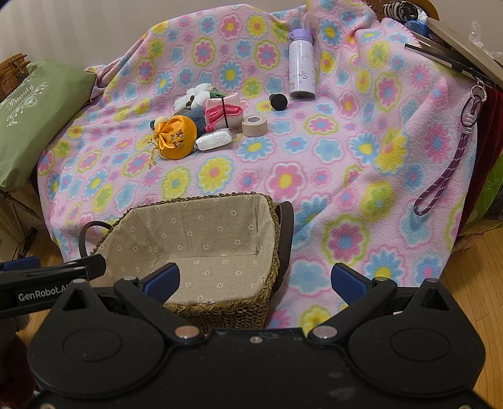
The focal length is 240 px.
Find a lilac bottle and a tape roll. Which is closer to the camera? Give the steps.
Lilac bottle: pixel (301, 66), depth ≈ 46.6 cm
Tape roll: pixel (254, 125), depth ≈ 40.5 cm
Depths: 40.5 < 46.6
Closer: tape roll
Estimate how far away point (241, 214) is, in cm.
33.2
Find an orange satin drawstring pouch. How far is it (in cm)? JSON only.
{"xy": [174, 137], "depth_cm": 37.7}
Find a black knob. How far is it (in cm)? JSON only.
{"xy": [279, 101], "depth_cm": 48.3}
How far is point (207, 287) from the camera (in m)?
0.306
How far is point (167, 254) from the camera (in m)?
0.367
